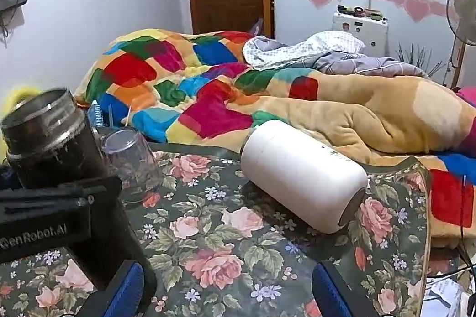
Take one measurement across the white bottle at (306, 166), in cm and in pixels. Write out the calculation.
Actual size: about 7.7 cm
Edge pixels: (283, 206), (320, 143)
Size in the image = sqrt((320 - 283)^2 + (206 - 143)^2) = 73 px
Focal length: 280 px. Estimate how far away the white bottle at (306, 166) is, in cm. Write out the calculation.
Distance = focal length * actual size / size in the image = 280 * 7.7 / 73 = 29.5 cm
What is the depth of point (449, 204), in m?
0.41
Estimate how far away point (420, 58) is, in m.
1.49
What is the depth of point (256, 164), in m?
0.31
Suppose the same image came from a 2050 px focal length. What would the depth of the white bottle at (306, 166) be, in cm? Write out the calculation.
Distance = focal length * actual size / size in the image = 2050 * 7.7 / 73 = 216.2 cm
